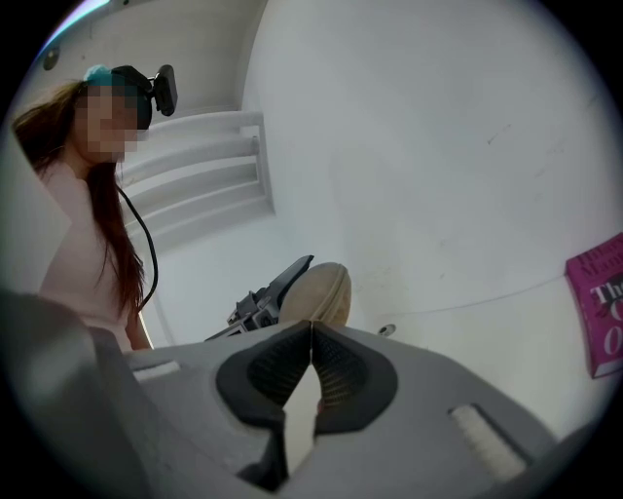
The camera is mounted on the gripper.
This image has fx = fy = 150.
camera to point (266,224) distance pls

Approx. 107.1 cm

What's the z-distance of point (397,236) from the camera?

Approx. 39.8 cm

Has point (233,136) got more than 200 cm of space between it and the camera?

No

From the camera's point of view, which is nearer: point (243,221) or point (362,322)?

Point (362,322)

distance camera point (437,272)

Approx. 32.3 cm

